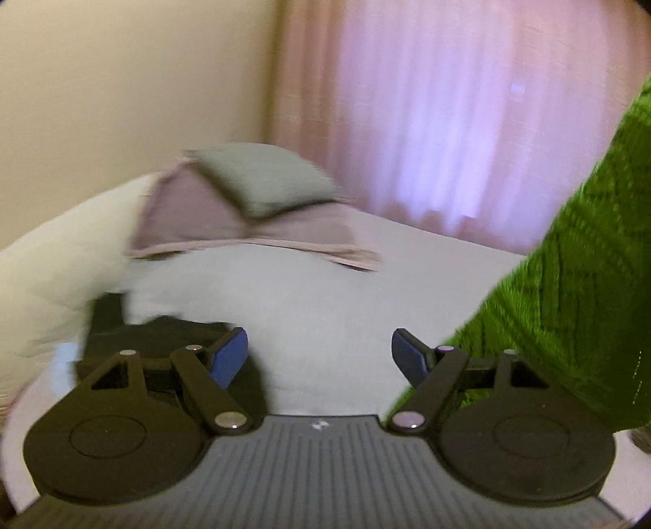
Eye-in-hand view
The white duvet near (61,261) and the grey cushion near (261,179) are 59.2 centimetres apart.
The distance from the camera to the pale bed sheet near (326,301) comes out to 72.3 centimetres.
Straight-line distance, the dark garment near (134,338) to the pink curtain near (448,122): 161.0 centimetres.
